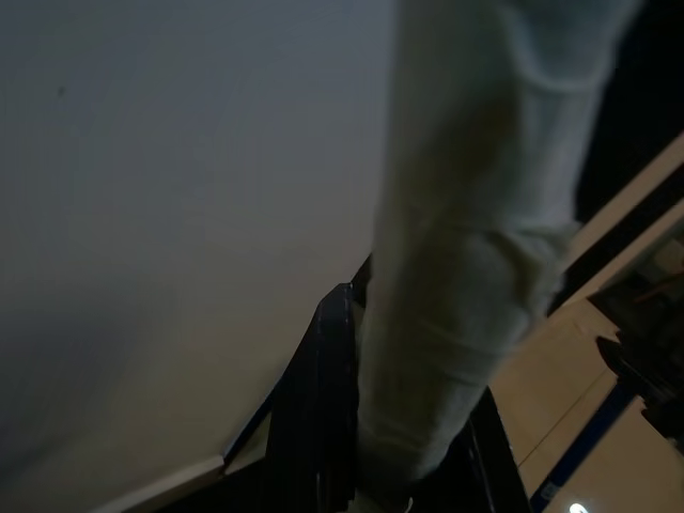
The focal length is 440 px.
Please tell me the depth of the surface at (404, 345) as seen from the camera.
6.1 centimeters.
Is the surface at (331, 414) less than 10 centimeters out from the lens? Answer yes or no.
Yes.
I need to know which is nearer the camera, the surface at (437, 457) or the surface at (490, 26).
The surface at (490, 26).
